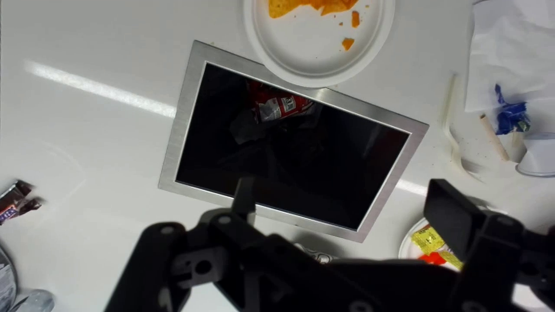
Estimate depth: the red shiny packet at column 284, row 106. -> 14.6 in
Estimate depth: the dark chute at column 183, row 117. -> 14.4 in
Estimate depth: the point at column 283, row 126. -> 15.1 in
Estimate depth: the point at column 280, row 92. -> 14.2 in
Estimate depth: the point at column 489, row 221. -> 4.6 in
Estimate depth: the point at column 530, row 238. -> 4.4 in
